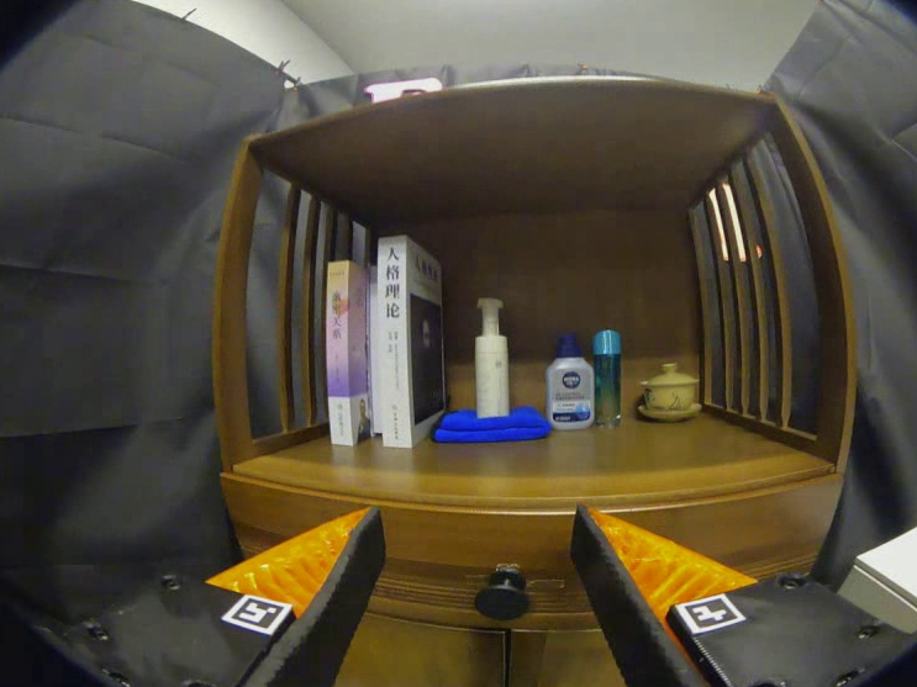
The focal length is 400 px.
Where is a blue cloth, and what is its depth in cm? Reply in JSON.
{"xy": [463, 428], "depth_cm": 45.9}
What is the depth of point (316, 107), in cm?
113.0
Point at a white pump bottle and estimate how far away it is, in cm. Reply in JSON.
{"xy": [491, 366], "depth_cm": 52.3}
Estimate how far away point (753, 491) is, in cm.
24.5
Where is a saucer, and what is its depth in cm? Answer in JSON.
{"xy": [694, 410], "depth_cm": 49.6}
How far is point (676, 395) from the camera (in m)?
0.492
